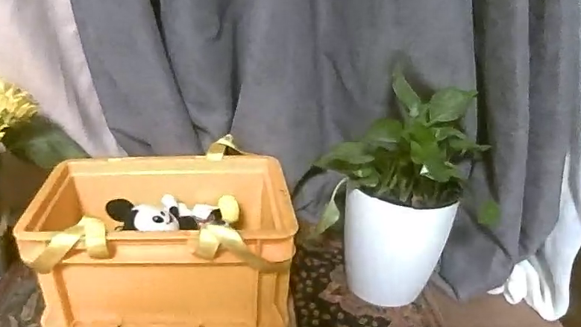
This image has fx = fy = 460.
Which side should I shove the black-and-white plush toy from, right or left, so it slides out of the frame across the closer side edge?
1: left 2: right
2
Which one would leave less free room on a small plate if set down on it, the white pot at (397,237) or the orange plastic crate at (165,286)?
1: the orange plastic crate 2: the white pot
1
